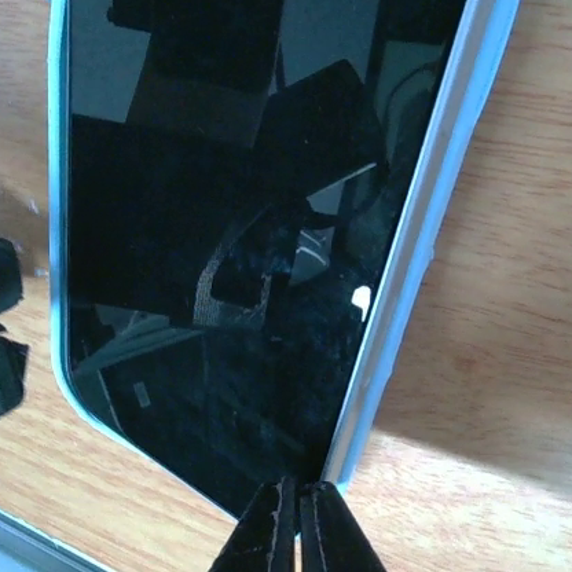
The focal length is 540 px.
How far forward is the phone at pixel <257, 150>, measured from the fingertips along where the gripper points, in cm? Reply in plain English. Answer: For the fingertips to be even with the phone at pixel <257, 150>, the arm must advance 2.1 cm.
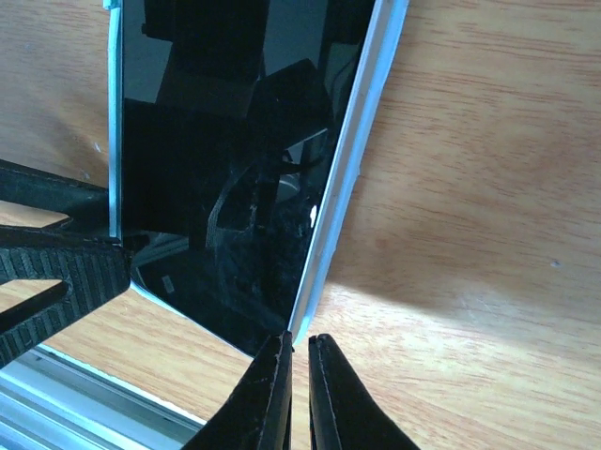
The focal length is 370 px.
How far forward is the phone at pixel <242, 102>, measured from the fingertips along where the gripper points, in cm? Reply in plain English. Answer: For the fingertips to be even with the phone at pixel <242, 102>, the arm must advance 2.6 cm.
